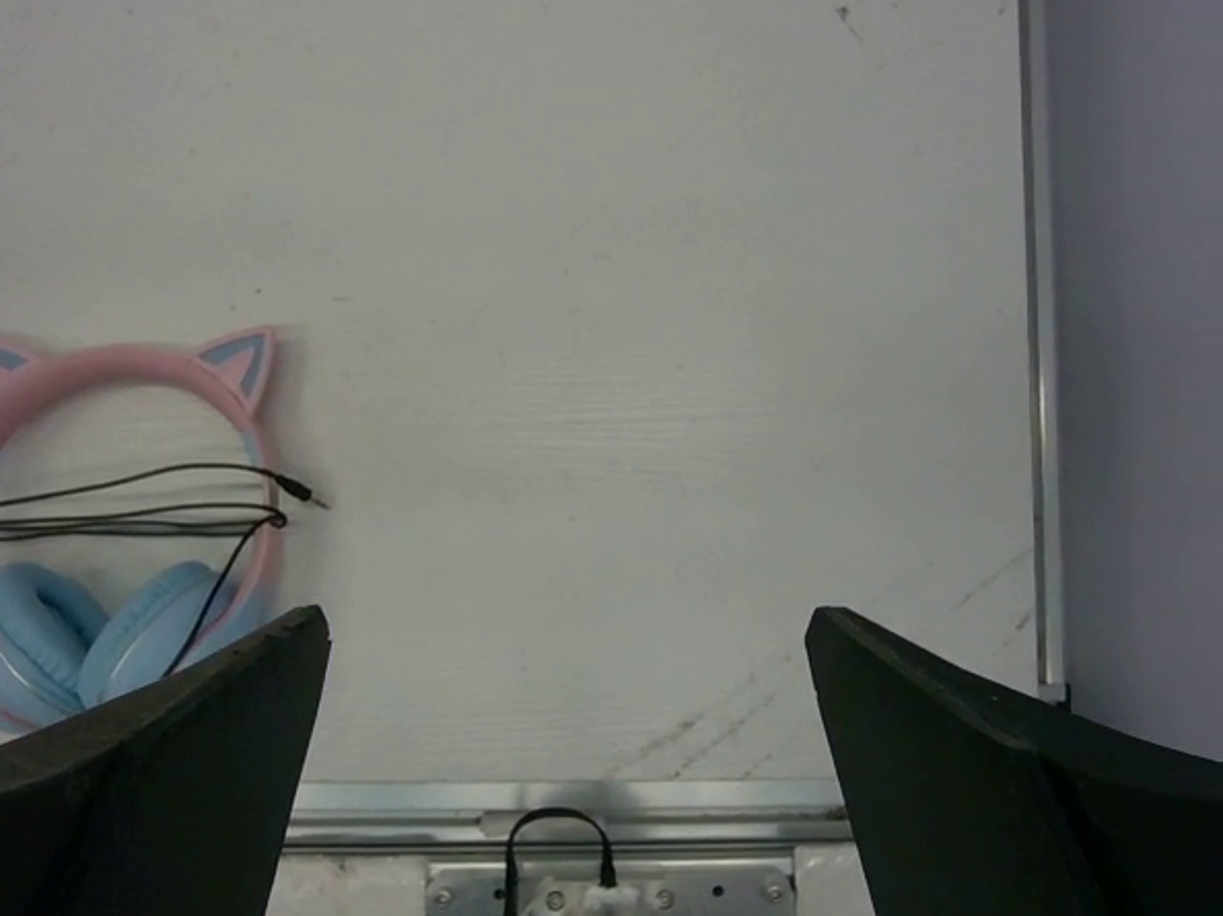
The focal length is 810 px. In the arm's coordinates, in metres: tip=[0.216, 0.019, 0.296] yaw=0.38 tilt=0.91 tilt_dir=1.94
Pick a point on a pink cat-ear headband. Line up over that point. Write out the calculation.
Pink cat-ear headband: at (3, 385)
Spot straight below the gripper: (565, 566)
Error right in the image ≈ -0.315 m
Error up in the image ≈ 0.104 m
Image right, in the arm's axes = (cos(yaw), sin(yaw)) = (cos(0.38), sin(0.38)) = (0.929, 0.371)
Image up, in the arm's axes = (-sin(yaw), cos(yaw)) = (-0.371, 0.929)
Move = error right * image right + error up * image up = -0.315 * (0.929, 0.371) + 0.104 * (-0.371, 0.929) = (-0.331, -0.020) m
Target = tip + move = (0.216, 0.019) + (-0.331, -0.020) = (-0.115, -0.001) m
Distance to move = sqrt((-0.331)^2 + (-0.020)^2) = 0.332 m
Already lined up (within 0.02 m)? 0.332 >= 0.02, so no
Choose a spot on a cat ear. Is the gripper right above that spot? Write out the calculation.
Cat ear: at (237, 359)
Spot straight below the gripper: (565, 566)
Error right in the image ≈ -0.183 m
Error up in the image ≈ 0.118 m
Image right, in the arm's axes = (cos(yaw), sin(yaw)) = (cos(0.38), sin(0.38)) = (0.929, 0.371)
Image up, in the arm's axes = (-sin(yaw), cos(yaw)) = (-0.371, 0.929)
Move = error right * image right + error up * image up = -0.183 * (0.929, 0.371) + 0.118 * (-0.371, 0.929) = (-0.214, 0.042) m
Target = tip + move = (0.216, 0.019) + (-0.214, 0.042) = (0.002, 0.061) m
Distance to move = sqrt((-0.214)^2 + 0.042^2) = 0.218 m
Lined up (within 0.02 m)? 0.218 >= 0.02, so no
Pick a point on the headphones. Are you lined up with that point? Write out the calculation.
Headphones: at (36, 653)
Spot straight below the gripper: (565, 566)
Error right in the image ≈ -0.252 m
Error up in the image ≈ -0.037 m
Image right, in the arm's axes = (cos(yaw), sin(yaw)) = (cos(0.38), sin(0.38)) = (0.929, 0.371)
Image up, in the arm's axes = (-sin(yaw), cos(yaw)) = (-0.371, 0.929)
Move = error right * image right + error up * image up = -0.252 * (0.929, 0.371) + (-0.037) * (-0.371, 0.929) = (-0.220, -0.128) m
Target = tip + move = (0.216, 0.019) + (-0.220, -0.128) = (-0.004, -0.109) m
Distance to move = sqrt((-0.220)^2 + (-0.128)^2) = 0.255 m
Lined up (within 0.02 m)? 0.255 >= 0.02, so no
